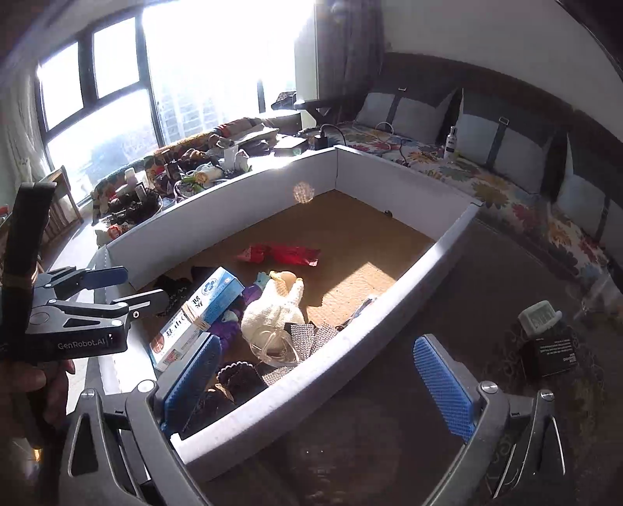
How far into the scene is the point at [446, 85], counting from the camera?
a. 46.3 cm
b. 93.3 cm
b
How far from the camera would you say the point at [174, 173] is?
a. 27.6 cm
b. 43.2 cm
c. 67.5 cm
c
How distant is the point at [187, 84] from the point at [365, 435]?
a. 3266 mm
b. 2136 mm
a
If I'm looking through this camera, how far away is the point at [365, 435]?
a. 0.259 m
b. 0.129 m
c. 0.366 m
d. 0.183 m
d
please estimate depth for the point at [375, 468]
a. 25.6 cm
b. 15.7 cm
b
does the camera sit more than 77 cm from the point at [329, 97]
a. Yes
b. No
a
